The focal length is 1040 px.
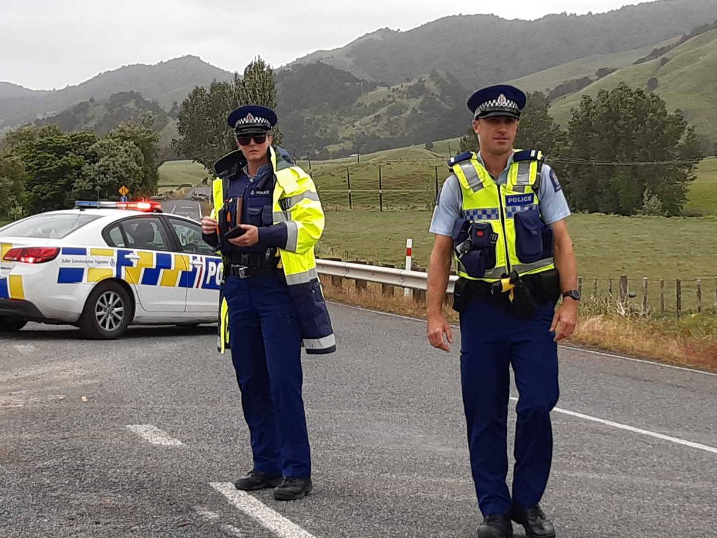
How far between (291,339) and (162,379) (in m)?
3.96

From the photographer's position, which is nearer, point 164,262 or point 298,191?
point 298,191

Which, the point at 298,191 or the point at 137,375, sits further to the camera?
the point at 137,375

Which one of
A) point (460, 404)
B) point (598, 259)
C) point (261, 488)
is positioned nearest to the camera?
point (261, 488)

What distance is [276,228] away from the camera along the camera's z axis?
5174 mm

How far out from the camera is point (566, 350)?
12.6m

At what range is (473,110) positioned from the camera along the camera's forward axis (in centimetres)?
476

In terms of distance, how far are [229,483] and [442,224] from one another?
6.07 ft

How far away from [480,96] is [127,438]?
10.7ft

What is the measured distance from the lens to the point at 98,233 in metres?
11.5

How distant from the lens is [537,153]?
464 centimetres

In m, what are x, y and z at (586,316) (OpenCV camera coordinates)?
(3.31, 0.69, 15.14)

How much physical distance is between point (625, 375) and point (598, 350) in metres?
2.35

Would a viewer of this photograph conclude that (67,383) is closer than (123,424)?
No

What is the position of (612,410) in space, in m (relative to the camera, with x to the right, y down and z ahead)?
(2.05, 1.15, 8.46)

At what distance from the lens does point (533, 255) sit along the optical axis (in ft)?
14.9

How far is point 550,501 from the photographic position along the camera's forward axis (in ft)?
17.5

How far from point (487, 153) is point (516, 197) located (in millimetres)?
254

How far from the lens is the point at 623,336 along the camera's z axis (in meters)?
13.5

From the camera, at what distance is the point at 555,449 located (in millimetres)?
6737

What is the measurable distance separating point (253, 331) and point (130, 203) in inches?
292

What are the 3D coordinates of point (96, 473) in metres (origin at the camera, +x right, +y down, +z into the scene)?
(-1.40, 1.09, 5.56)

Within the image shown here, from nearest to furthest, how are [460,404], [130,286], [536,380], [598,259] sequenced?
[536,380], [460,404], [130,286], [598,259]
